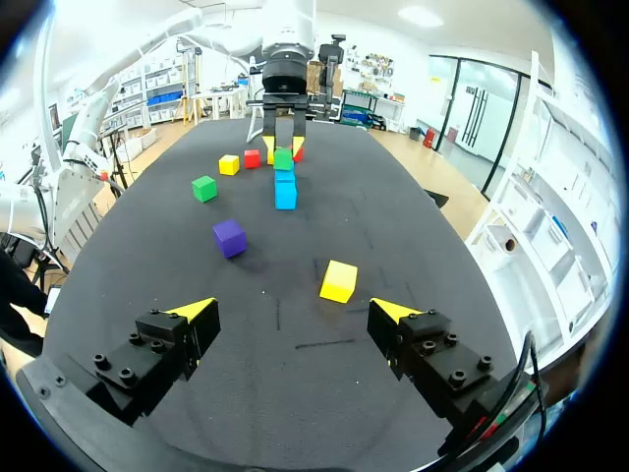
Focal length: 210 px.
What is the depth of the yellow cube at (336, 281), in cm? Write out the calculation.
Real size ~ 3.3 cm
Edges: (323, 277), (355, 287)
Apparent size = sqrt((355 - 323)**2 + (287 - 277)**2) = 34 px
Distance from the camera = focal length * real size / apparent size = 210 * 3.3 / 34 = 20.4 cm
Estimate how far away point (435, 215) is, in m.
0.355
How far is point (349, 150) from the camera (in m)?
0.543
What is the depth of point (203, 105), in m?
3.078
